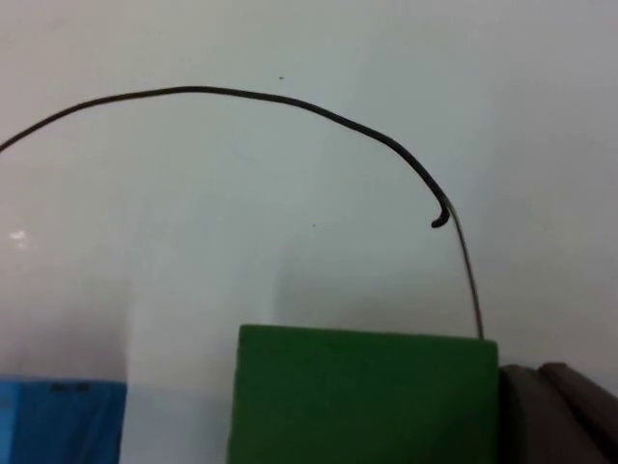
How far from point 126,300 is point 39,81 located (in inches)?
3.33

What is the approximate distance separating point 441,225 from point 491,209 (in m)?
0.01

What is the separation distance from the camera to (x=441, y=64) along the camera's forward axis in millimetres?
184

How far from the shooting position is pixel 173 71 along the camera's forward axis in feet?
0.64

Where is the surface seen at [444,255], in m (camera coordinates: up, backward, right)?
(-0.002, -0.169, 0.039)

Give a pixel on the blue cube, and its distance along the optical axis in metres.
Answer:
(58, 420), 0.137 metres

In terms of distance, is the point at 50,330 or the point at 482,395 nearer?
the point at 482,395

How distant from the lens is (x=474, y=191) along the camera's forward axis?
0.566ft

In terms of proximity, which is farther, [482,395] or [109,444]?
[109,444]

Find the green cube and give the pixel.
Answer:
(362, 396)

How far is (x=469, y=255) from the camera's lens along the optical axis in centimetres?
16.8

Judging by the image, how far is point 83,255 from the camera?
7.27 inches

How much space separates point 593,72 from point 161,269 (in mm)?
142

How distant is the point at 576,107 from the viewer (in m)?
0.17

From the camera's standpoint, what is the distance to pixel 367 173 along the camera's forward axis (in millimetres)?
178

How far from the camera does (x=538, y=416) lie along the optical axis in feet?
0.31

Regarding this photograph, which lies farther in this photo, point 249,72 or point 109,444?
point 249,72

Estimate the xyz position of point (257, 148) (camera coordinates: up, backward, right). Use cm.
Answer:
(3.2, -18.6, -1.6)
